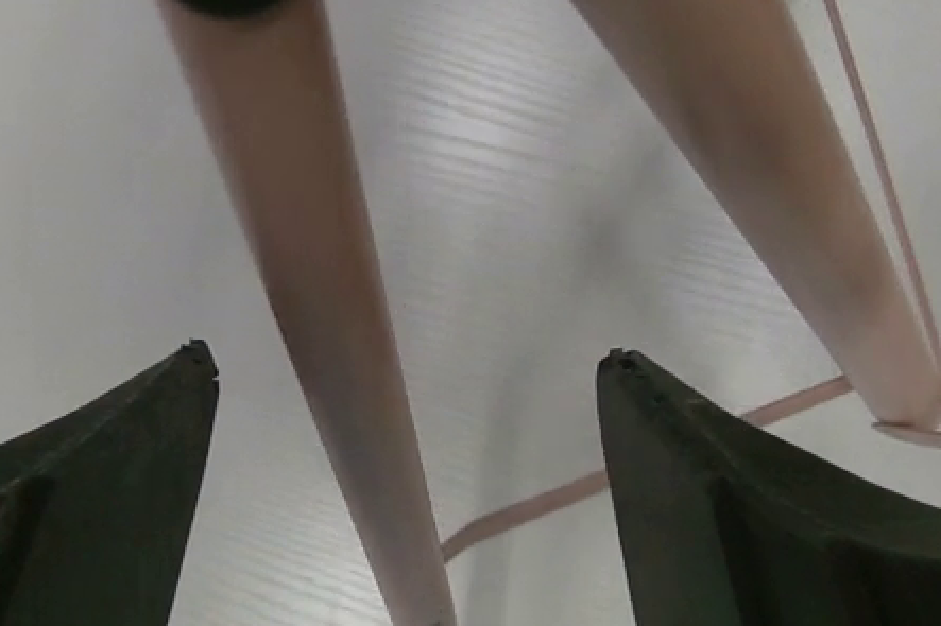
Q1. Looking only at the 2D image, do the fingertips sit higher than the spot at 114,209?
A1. No.

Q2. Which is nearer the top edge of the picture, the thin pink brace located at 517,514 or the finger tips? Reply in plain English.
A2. The finger tips are closer to the top edge than the thin pink brace located at 517,514.

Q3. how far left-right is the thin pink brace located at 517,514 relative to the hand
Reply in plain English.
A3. Measured left/right from the fingertips, the thin pink brace located at 517,514 sits 3.3 cm to the right.

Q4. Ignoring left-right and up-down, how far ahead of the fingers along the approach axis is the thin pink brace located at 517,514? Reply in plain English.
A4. Projected onto the approach axis, the distance from the fingertips to the thin pink brace located at 517,514 comes to 4.5 cm.

